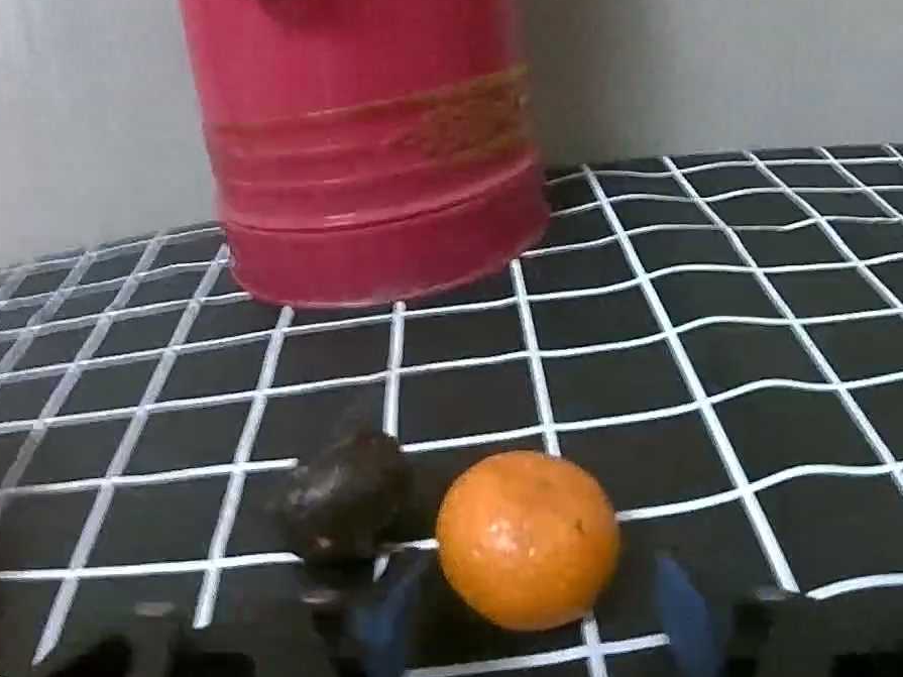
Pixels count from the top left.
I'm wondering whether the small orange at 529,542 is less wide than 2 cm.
No
